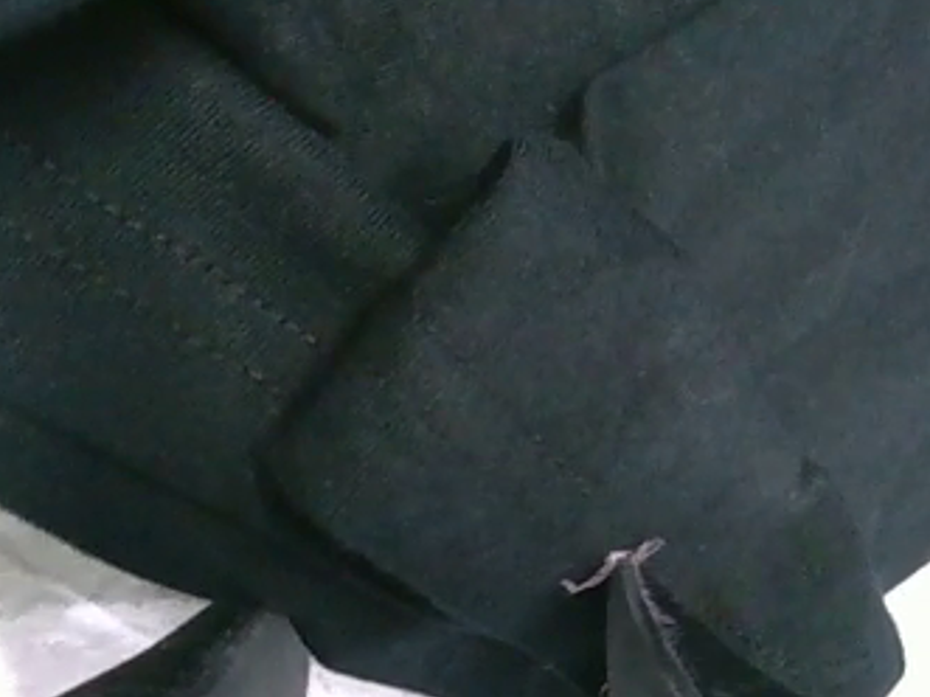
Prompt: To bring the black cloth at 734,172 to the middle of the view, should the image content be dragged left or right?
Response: Left

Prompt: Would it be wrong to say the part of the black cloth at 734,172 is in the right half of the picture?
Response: No

